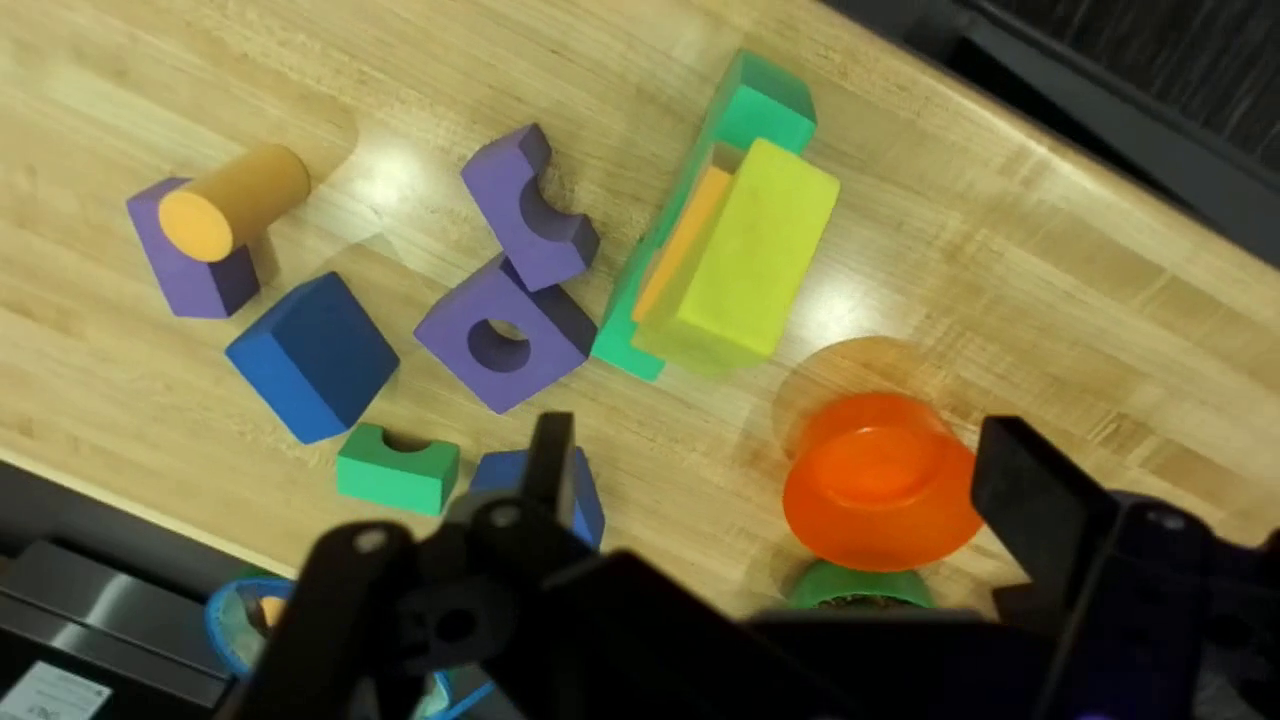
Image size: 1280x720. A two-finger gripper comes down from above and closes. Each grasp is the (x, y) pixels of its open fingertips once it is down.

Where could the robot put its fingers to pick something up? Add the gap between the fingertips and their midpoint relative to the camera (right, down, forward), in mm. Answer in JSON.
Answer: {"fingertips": [[190, 155], [271, 250]], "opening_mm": 59, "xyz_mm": [-217, -83, 389]}

